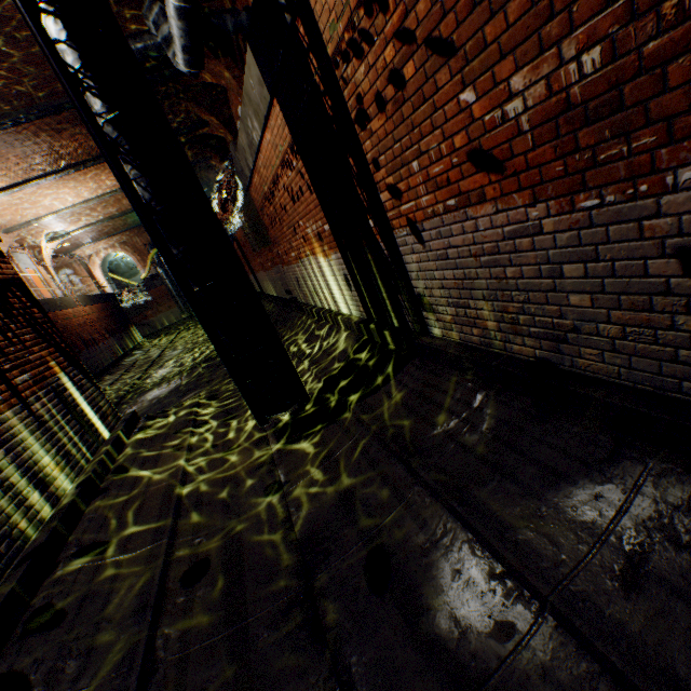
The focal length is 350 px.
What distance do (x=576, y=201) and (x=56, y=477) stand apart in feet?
19.5

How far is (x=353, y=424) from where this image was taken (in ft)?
14.2

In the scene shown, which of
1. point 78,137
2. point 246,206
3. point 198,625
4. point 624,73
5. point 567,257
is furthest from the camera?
point 78,137

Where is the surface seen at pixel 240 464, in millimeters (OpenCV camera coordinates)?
(-1487, 1685, 4879)

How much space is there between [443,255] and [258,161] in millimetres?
5982

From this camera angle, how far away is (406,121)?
9.14 feet

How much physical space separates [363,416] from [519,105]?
10.7 ft

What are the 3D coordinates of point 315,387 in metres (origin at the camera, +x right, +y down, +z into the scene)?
(-0.51, 0.72, 5.99)

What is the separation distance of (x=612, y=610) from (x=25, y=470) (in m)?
5.39

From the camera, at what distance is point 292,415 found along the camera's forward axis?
5660 millimetres

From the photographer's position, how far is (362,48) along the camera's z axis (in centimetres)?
284

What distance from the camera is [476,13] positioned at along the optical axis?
189 centimetres

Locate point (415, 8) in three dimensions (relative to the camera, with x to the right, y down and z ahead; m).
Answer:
(0.45, -2.16, 2.21)

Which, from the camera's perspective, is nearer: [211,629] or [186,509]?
[211,629]

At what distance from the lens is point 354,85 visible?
3.17 meters

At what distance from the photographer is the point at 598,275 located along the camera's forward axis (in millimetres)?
1983

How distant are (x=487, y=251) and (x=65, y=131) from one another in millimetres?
17722

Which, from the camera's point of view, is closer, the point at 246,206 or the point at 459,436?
the point at 459,436

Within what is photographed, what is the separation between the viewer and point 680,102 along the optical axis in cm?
136

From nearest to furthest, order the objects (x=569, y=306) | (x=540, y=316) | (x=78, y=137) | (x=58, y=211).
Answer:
1. (x=569, y=306)
2. (x=540, y=316)
3. (x=78, y=137)
4. (x=58, y=211)

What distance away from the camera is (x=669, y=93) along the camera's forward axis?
137 centimetres

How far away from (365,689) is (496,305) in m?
2.73

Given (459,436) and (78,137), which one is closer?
(459,436)
